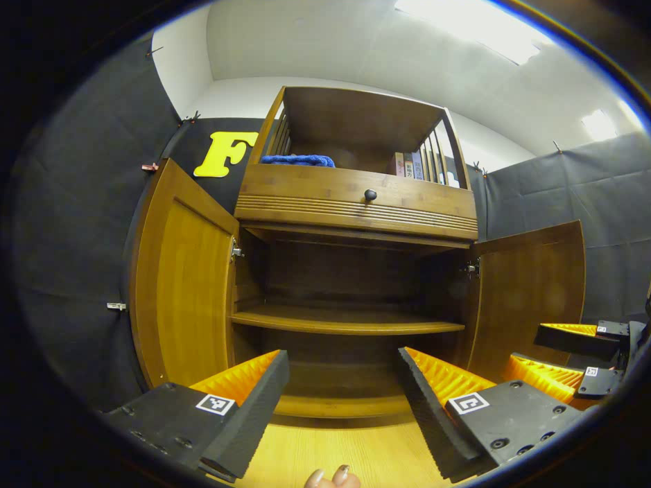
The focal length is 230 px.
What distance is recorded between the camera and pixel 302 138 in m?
0.923

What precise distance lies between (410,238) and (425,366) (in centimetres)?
38.9

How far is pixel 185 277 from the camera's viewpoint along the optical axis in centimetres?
25.7

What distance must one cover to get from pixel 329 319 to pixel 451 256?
380 mm

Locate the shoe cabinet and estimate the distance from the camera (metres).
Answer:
(356, 202), 0.454 metres

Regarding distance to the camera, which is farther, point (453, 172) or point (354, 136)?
point (453, 172)

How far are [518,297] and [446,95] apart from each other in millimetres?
2256

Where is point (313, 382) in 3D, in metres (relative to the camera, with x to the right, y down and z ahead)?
(-0.045, 0.500, 0.577)

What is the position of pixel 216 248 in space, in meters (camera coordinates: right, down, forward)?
(-0.192, 0.008, 0.358)

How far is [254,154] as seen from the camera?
0.507 m

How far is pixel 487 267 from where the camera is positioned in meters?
0.385

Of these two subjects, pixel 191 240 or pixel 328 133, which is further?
pixel 328 133

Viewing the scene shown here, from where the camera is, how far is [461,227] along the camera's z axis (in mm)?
447

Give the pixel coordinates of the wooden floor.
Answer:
(342,452)

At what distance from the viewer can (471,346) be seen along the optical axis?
37.3 centimetres

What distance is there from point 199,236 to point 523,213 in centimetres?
150.3

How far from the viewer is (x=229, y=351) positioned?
1.221 ft

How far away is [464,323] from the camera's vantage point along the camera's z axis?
42.2 cm

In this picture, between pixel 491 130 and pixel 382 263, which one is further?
pixel 491 130
